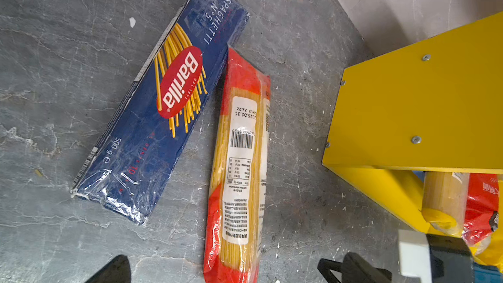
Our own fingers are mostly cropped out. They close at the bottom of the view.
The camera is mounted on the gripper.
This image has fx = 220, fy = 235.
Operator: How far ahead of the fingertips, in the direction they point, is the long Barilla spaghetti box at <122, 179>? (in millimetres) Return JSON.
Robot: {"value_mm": 101}
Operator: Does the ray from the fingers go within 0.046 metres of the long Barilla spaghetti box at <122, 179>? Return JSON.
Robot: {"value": false}
